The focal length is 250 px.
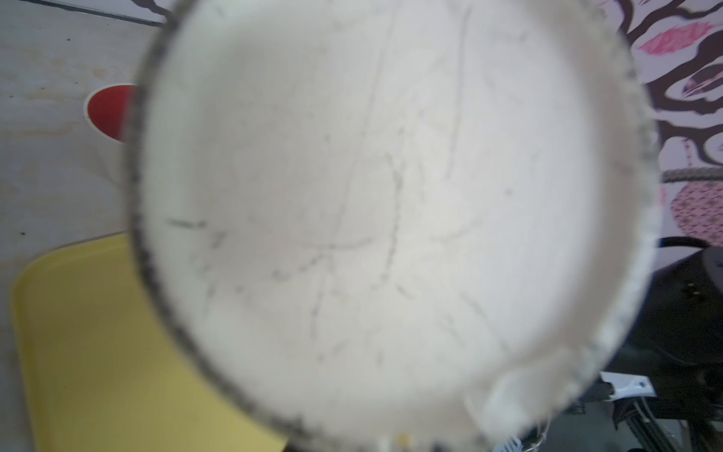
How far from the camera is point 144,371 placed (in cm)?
23.1

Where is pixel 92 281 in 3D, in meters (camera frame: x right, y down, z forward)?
(-0.261, 0.060, 0.241)

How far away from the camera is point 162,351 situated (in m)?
0.24

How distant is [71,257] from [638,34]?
85.9 cm

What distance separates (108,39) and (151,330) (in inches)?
16.09

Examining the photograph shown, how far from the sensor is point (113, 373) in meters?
0.22

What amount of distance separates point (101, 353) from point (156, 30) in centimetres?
47.2

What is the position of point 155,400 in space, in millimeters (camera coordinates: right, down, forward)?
(-188, 155, 225)

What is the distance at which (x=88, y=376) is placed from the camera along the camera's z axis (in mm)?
213

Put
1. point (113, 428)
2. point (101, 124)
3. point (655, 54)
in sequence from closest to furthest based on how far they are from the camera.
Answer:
1. point (113, 428)
2. point (101, 124)
3. point (655, 54)

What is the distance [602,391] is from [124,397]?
0.49m

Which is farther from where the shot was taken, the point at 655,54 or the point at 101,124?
the point at 655,54

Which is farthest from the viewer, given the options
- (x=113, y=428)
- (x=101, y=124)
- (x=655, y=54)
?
(x=655, y=54)

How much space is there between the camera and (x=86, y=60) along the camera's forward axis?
343 mm

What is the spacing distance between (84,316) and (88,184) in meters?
0.14

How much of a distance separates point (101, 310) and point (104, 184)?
0.14 meters

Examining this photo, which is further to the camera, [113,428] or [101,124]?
[101,124]

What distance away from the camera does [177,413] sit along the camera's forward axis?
0.750 feet

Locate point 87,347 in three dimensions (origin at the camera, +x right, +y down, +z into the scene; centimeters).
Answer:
(-24.2, 10.8, 22.0)

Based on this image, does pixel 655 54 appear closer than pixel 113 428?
No

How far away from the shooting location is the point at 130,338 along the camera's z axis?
0.24m

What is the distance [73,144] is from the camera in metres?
0.29

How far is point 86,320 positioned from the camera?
8.95 inches
